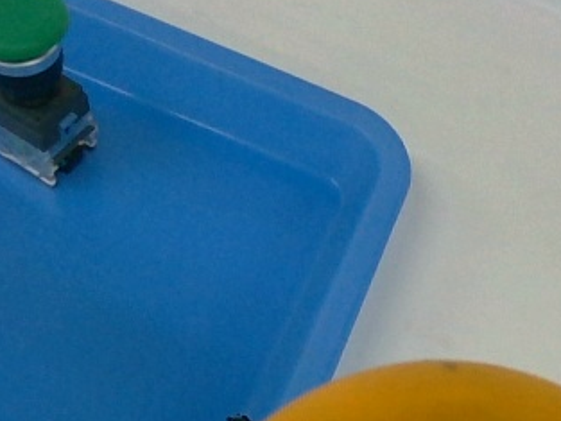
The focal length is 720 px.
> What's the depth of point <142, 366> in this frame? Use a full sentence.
The distance from the camera to point <142, 366> is 26.7 cm.
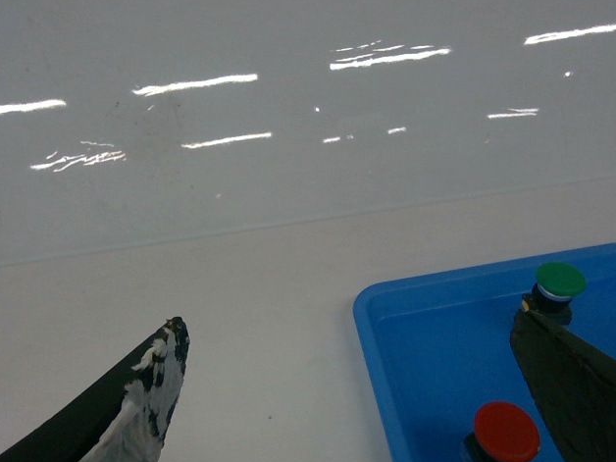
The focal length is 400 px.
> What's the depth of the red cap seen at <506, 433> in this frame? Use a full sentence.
The distance from the camera to the red cap seen at <506, 433> is 23.1 cm.
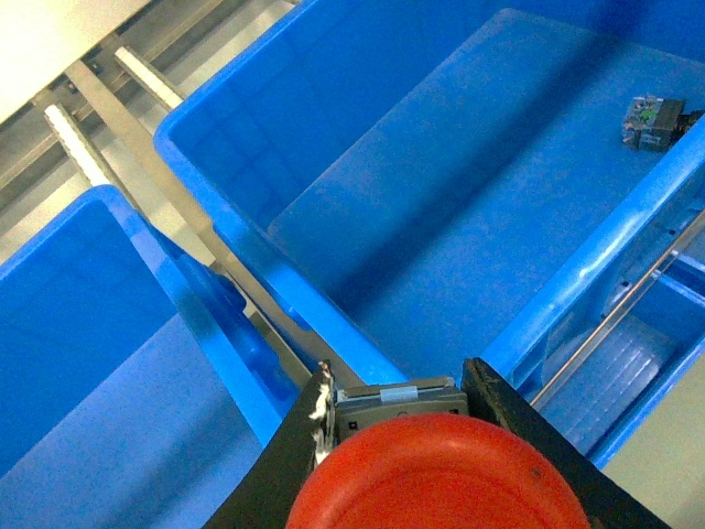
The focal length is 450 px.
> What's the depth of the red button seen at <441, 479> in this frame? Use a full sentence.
The distance from the camera to the red button seen at <441, 479> is 6.0 cm.
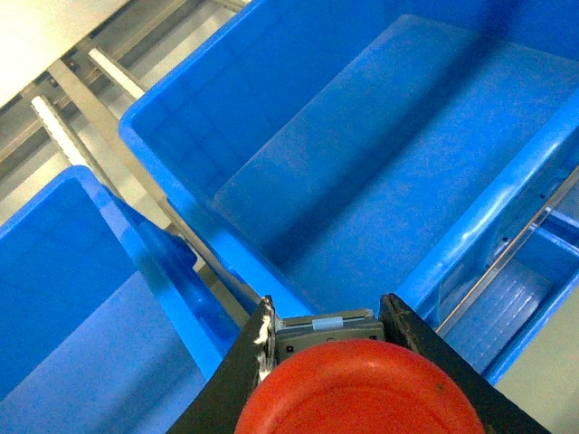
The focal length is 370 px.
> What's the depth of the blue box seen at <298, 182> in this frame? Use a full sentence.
The distance from the camera to the blue box seen at <298, 182> is 45.4 cm.
